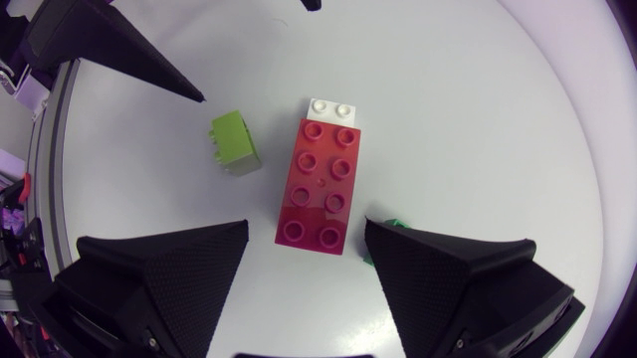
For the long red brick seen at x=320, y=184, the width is 0.033 m.
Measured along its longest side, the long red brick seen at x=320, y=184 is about 0.064 m.
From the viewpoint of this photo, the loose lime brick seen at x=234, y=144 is 0.126 m away.
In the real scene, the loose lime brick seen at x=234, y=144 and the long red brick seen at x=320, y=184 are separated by 0.056 m, point to point.
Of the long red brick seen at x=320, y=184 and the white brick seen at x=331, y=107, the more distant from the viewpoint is the white brick.
